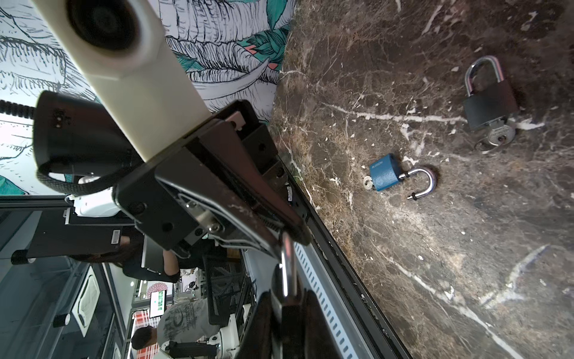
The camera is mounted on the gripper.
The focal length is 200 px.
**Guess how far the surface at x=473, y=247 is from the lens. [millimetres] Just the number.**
191

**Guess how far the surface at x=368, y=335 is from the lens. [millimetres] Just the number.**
66

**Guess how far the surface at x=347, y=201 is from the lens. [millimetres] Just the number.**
341

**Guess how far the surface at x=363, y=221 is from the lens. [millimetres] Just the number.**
309

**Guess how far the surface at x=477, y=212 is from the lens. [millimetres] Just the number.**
188

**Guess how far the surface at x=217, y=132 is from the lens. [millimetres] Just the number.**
112

